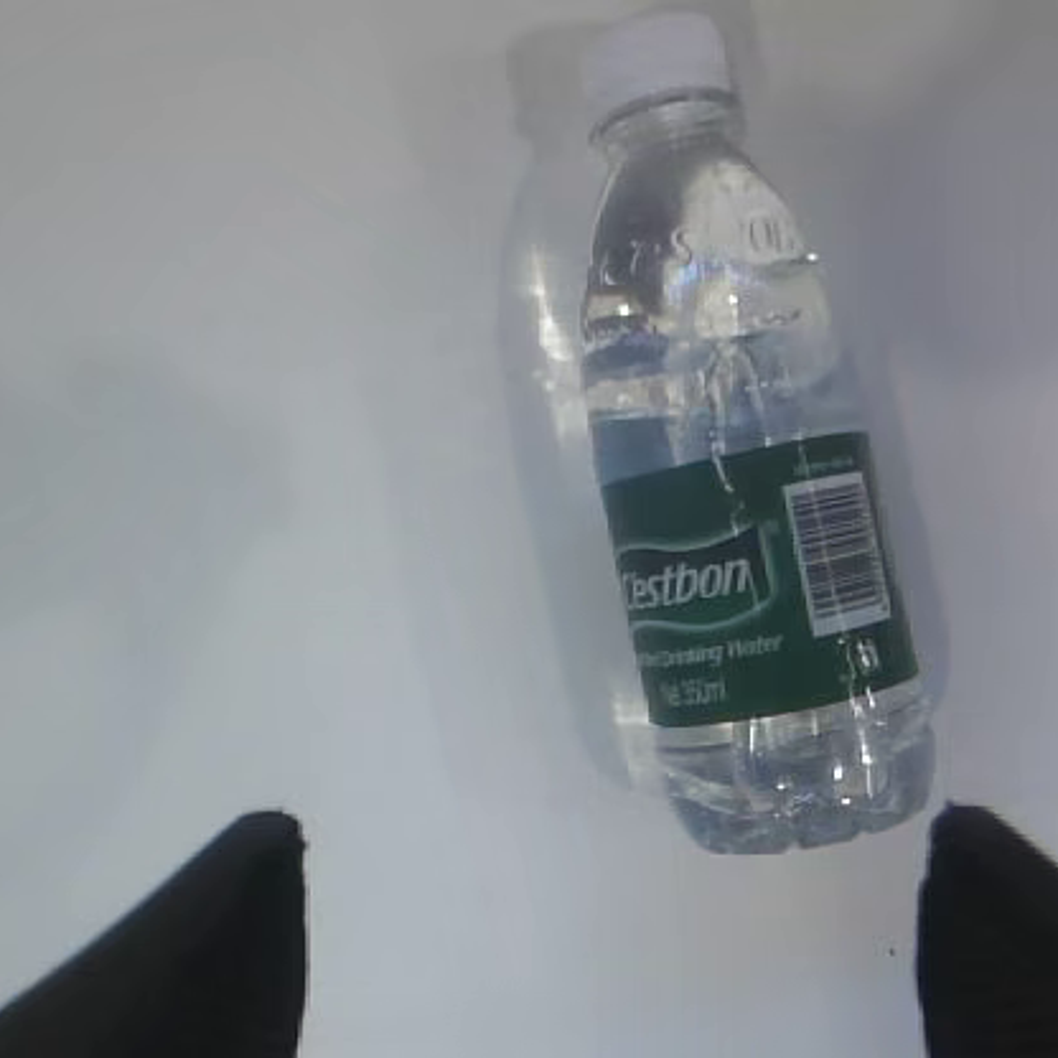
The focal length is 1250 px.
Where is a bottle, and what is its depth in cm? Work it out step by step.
Location: (721, 387)
Endpoints: (593, 461), (859, 403)
Span in the image = sqrt((859 - 593)**2 + (461 - 403)**2) = 272 px
Physical span ~ 6.0 cm
Depth = focal length * physical span / span in the image = 1250 * 6.0 / 272 = 27.6 cm
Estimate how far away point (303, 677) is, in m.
0.315
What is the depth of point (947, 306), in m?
0.312
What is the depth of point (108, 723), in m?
0.315
